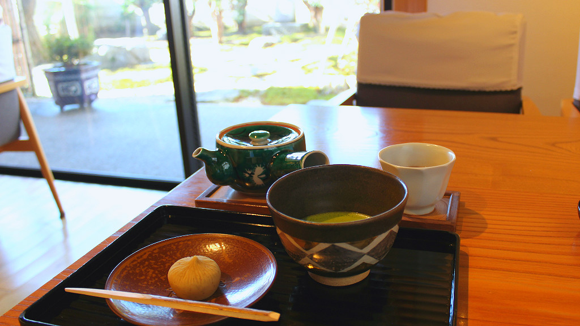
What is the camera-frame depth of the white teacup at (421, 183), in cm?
56.2
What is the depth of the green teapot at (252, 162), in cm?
61.6
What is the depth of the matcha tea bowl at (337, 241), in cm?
44.1
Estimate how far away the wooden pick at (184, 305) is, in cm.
37.9
